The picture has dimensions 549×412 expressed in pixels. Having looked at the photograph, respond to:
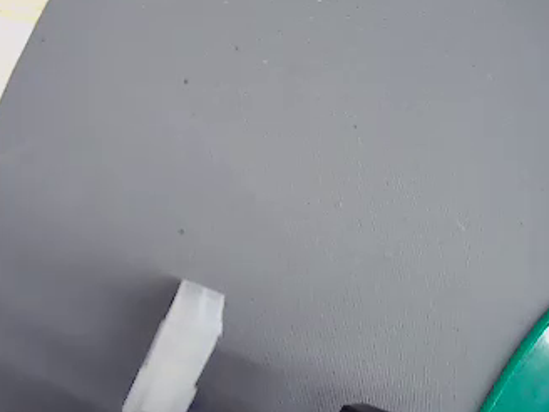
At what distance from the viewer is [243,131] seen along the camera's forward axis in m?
0.110

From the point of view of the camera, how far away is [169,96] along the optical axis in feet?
0.354

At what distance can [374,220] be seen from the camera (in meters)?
0.113

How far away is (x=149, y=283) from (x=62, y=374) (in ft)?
0.114

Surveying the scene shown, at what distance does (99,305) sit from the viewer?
0.345 feet

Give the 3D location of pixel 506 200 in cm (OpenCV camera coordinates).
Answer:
(7.3, 0.0, 11.8)

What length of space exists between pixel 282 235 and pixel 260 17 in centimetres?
5.3

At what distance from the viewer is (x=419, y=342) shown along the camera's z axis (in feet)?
0.375

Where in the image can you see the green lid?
(538, 374)

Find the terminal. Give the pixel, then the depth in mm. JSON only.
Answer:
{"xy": [176, 352], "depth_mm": 82}

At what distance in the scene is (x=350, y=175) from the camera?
4.43 inches

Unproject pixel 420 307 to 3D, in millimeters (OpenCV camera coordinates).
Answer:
(41, 27, 114)

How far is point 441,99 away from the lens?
0.381 feet

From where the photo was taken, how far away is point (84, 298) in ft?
0.344

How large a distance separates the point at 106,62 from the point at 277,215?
0.055m

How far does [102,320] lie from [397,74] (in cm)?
9.6
